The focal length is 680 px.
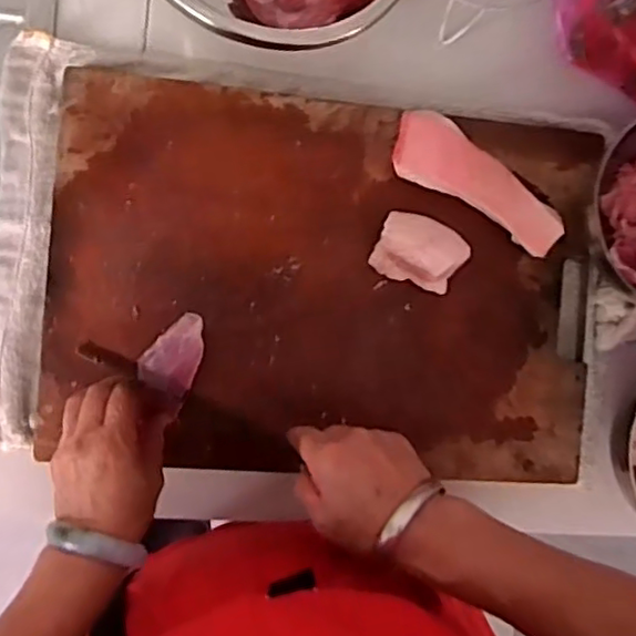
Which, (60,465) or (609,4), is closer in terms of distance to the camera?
(60,465)

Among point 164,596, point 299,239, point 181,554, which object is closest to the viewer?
point 164,596

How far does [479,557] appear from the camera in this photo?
0.394m

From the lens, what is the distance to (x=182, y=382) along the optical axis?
51.1 centimetres

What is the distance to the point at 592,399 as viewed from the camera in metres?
0.611

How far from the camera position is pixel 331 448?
42.8cm

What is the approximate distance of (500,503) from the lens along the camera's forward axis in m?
0.638

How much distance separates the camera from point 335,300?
0.551 metres

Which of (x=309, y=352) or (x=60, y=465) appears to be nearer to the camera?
(x=60, y=465)

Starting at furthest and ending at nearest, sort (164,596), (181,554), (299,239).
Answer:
(299,239)
(181,554)
(164,596)

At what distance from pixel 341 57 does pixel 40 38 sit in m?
0.242

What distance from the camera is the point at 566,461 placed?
1.906 feet

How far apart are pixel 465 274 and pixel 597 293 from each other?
0.126 m

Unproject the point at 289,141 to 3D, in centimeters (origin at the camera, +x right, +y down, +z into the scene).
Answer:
(-2.2, -14.0, 54.1)

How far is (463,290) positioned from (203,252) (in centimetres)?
21.2

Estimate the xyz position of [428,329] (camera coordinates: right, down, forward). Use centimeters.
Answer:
(9.1, 1.0, 56.2)

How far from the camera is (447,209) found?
555 mm

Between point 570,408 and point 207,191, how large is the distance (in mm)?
354

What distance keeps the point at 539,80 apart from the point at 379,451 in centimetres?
35.9

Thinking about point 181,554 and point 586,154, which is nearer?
point 181,554

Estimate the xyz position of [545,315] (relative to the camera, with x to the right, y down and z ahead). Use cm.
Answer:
(19.1, -0.2, 57.2)

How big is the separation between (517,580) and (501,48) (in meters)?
0.421

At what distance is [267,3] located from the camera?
52.8 centimetres
